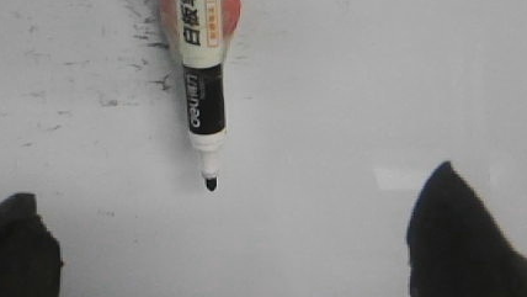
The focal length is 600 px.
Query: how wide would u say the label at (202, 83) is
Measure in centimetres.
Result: Maybe 1.4 cm.
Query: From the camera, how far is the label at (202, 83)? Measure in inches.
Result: About 8.6 in from the camera.
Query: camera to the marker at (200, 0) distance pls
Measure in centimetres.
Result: Maybe 20.4 cm.
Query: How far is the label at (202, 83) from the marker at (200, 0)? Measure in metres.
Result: About 0.031 m apart.
